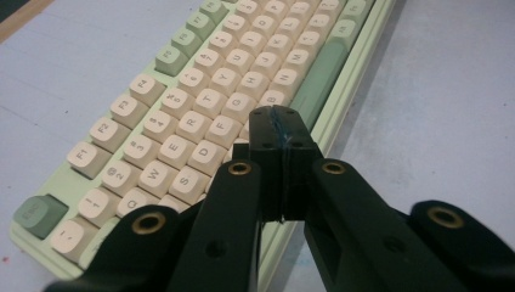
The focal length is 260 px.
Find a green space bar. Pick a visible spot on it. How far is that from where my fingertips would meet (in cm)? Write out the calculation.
Where the fingertips would meet: pixel (269, 134), depth ≈ 10.8 cm
Green space bar: pixel (318, 82), depth ≈ 16.2 cm
Forward = object depth - fingertip depth = 16.2 - 10.8 = 5.4 cm
Right of the fingertips ≈ 3.3 cm
Down from the fingertips ≈ -3.5 cm
Total distance = √(forward² + right² + down²) = √(5.4² + 3.3² + (-3.5)²) = 7.2 cm
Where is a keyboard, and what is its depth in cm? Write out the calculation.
Position in the image: (256, 54)
Edges: (38, 188), (386, 17)
Size in pixels = √((386 - 38)² + (188 - 17)²) = 388 px
Actual size ≈ 26.1 cm
Distance = focal length × actual size / size in pixels = 260 × 26.1 / 388 = 17.5 cm
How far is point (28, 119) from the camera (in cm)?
23.4
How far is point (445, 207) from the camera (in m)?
0.063
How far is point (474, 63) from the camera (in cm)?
18.3
